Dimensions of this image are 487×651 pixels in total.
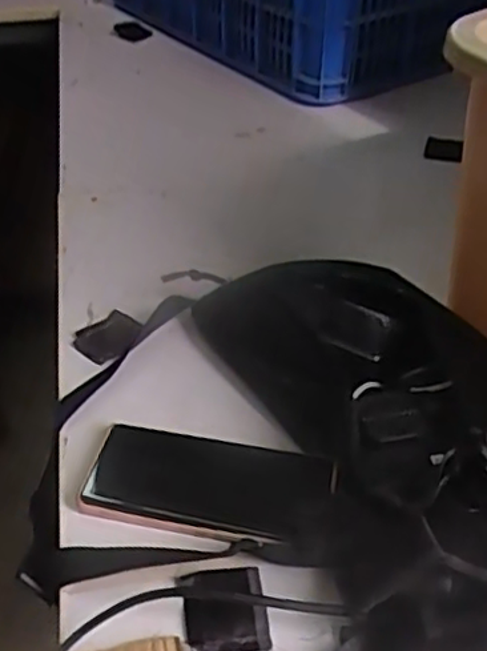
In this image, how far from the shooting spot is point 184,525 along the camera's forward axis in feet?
1.586

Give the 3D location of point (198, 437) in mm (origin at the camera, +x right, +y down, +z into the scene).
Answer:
(-32, 80, 541)

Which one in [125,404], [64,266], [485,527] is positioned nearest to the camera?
[485,527]

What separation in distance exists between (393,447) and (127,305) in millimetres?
286

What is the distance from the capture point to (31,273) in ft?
5.104

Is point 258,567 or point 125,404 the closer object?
point 258,567

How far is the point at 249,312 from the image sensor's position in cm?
61.7

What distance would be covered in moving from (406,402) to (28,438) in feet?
4.330

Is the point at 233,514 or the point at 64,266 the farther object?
the point at 64,266

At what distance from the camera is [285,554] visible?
464 millimetres

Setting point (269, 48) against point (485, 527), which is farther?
point (269, 48)

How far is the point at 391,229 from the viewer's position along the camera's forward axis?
81.2cm

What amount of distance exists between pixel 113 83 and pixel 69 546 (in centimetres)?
88.2

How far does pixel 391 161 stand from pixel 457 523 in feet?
1.923

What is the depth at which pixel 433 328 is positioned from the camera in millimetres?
589

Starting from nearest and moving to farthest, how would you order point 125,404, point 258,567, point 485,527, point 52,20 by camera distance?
1. point 485,527
2. point 258,567
3. point 125,404
4. point 52,20

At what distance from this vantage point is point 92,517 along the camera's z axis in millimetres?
496

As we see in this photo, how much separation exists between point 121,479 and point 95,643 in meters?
0.116

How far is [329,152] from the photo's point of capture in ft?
3.098

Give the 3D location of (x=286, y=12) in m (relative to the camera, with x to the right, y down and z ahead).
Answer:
(0.055, -0.402, 1.002)

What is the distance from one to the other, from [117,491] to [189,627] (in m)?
0.110

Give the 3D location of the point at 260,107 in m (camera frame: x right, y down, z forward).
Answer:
(0.022, -0.300, 1.066)

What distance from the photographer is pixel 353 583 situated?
423 mm
